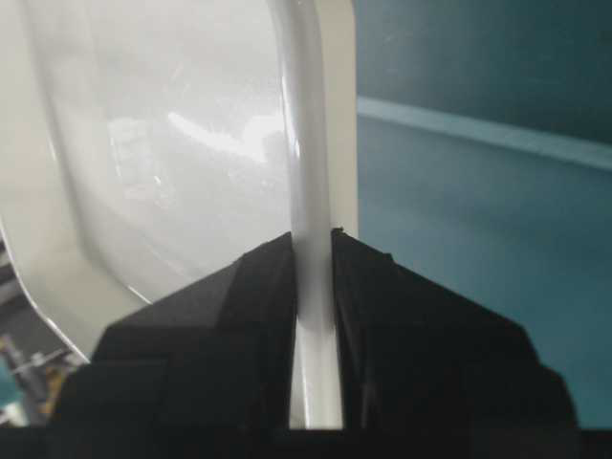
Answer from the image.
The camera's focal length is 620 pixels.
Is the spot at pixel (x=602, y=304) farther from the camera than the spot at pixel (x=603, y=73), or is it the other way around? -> spot at pixel (x=602, y=304)
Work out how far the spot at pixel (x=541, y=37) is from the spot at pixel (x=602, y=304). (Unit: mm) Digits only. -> 147
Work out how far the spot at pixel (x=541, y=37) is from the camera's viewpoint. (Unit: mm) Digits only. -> 297
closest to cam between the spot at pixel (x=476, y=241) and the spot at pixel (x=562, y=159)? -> spot at pixel (x=562, y=159)
